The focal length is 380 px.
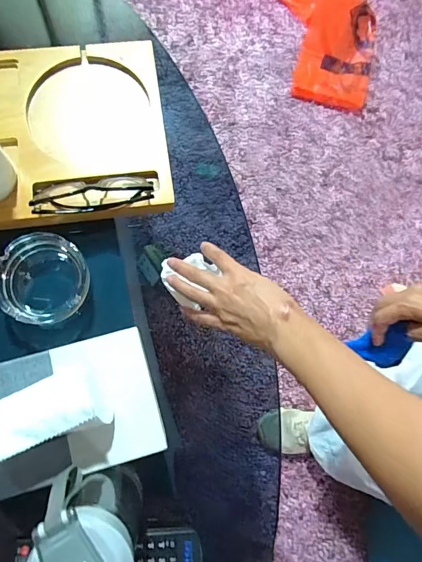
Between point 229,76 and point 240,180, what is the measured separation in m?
0.36

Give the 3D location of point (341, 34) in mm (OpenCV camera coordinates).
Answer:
(372, -720, 1146)

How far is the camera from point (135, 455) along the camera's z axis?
36.9 centimetres

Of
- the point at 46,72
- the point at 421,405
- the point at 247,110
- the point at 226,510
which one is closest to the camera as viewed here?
the point at 421,405

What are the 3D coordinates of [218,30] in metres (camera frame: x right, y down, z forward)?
(0.017, -0.783, 1.187)

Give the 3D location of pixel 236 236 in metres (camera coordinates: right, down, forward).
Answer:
(0.059, -0.115, 0.983)

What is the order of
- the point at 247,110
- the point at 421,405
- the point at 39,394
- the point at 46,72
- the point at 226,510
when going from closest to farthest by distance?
1. the point at 421,405
2. the point at 39,394
3. the point at 46,72
4. the point at 226,510
5. the point at 247,110

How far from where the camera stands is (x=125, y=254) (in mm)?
948

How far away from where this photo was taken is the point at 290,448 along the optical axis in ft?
2.80

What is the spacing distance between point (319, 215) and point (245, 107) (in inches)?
14.94

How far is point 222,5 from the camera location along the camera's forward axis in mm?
1222

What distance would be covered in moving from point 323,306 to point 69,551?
0.83 m

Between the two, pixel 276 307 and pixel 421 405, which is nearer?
pixel 421 405

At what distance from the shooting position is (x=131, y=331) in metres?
0.39

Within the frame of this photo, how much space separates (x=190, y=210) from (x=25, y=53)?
54.3 cm

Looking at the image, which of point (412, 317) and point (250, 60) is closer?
point (412, 317)

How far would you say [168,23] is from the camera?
1.17 meters

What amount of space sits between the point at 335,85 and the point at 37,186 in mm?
1000

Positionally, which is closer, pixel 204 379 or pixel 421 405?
pixel 421 405

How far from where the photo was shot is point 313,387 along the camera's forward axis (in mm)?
316

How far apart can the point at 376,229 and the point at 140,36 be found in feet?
3.05

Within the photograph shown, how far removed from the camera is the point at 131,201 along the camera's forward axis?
17.62 inches

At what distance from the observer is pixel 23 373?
36.9 centimetres
